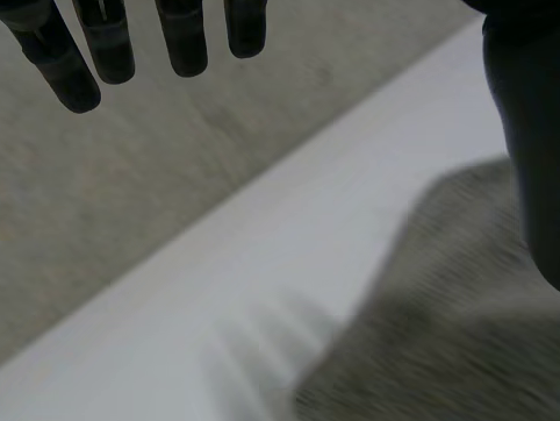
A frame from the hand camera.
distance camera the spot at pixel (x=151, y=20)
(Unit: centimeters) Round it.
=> 62
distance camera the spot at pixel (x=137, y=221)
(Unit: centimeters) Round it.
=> 65
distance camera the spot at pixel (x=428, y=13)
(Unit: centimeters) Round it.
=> 79
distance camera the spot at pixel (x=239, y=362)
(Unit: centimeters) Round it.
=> 33
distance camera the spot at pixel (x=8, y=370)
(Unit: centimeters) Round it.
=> 57
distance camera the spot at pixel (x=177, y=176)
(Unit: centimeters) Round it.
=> 67
